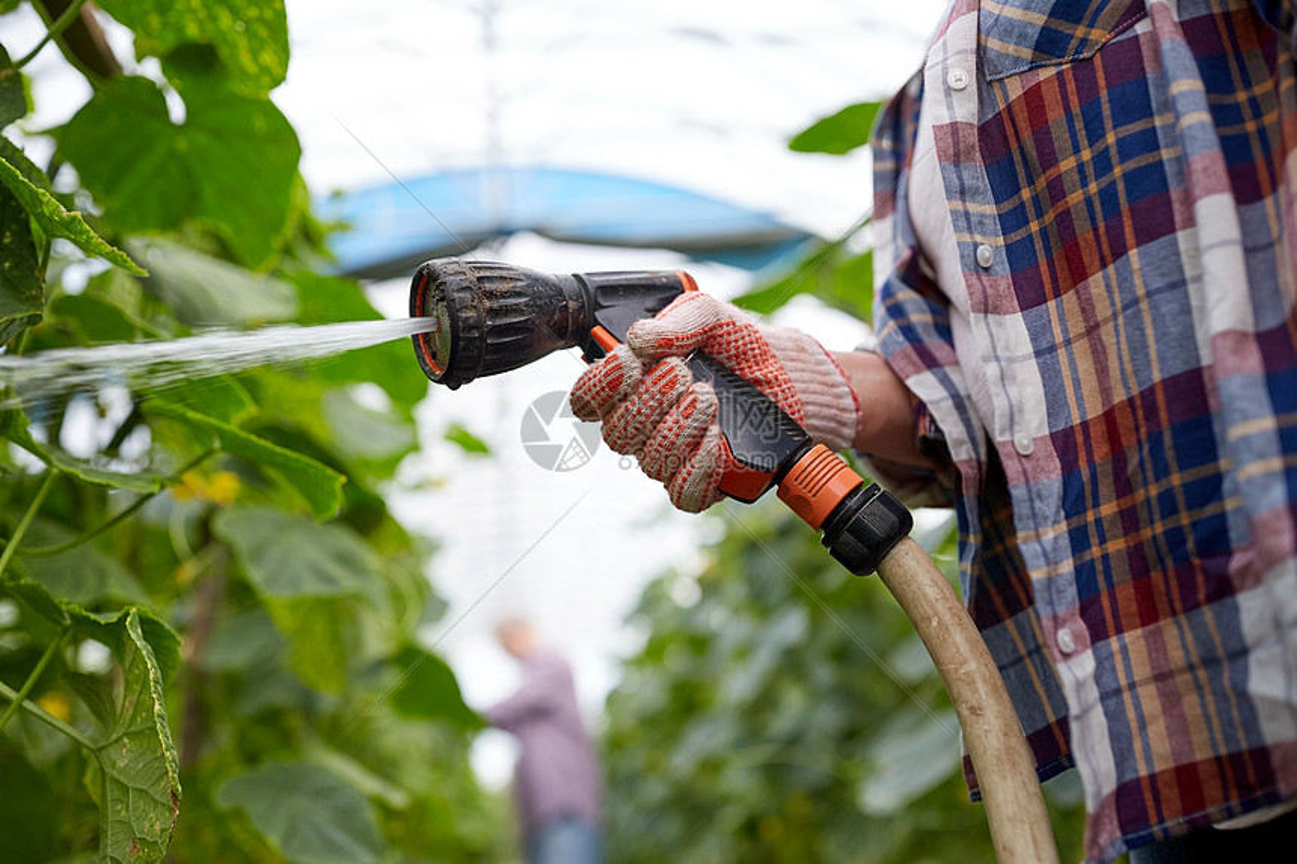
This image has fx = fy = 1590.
Input: Quick one: depth of the beige hose located at (975, 706) in centimeters? Answer in JSON.
Output: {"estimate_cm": 71.7}
Input: I'm about to grab the beige hose located at (975, 706). How wide is it in centimeters? Answer in JSON.
Output: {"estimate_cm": 2.5}
Input: The orange and white gardening glove located at (686, 406) — how wide is it in reality in centimeters? Answer in JSON.
Output: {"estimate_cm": 10.0}
Input: Tell which is farther away: the orange and white gardening glove located at (686, 406) or the green leaf located at (187, 162). Answer in JSON.
Output: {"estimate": "green leaf"}
Input: Tell me how wide the plant stem located at (107, 522) is. Answer in centimeters. Answer in JSON.
Output: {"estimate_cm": 0.5}
